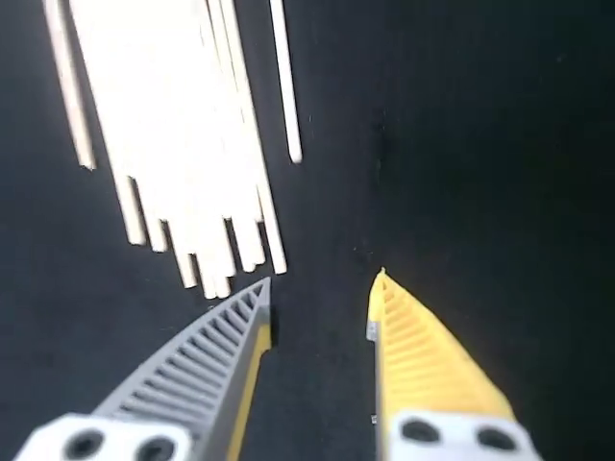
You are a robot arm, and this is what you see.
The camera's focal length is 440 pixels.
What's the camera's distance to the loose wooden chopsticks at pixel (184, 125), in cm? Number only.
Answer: 22.6
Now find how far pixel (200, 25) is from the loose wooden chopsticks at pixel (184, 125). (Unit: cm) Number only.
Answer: 5.1
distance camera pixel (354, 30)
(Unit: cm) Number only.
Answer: 21.3
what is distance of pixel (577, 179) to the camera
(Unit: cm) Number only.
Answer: 20.0
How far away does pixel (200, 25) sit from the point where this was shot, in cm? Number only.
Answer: 22.3
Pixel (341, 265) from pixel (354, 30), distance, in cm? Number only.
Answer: 11.5
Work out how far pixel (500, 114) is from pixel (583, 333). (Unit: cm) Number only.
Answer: 10.9
